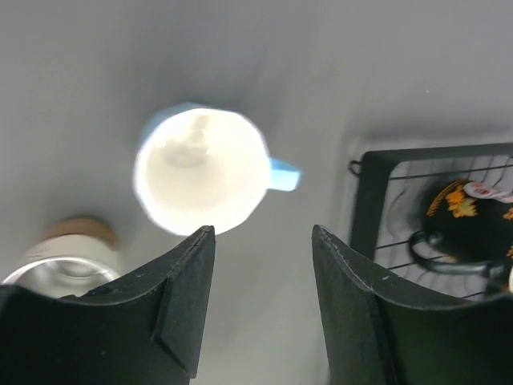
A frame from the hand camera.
Which image direction, right or left, takes a centred tool toward the dish rack at pixel (396, 218)?
Right.
Coming at the dark mug from the side opposite the gripper: is that from the right or left in the image?
Right.
To push the dark mug off the farther of the photo's left and right edges, which side of it do I poke, right or left?
Right.
